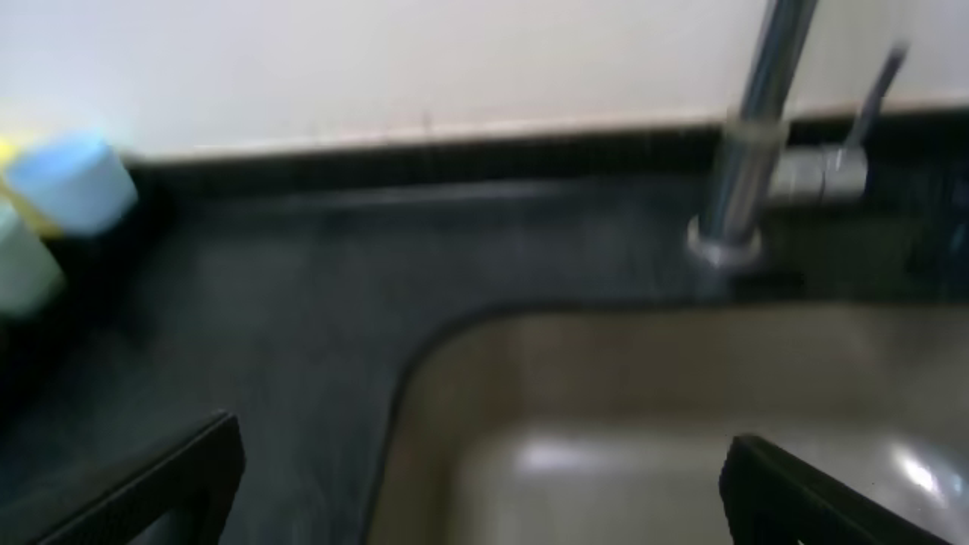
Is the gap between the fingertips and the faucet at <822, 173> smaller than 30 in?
yep
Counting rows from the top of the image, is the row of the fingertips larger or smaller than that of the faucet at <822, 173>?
larger
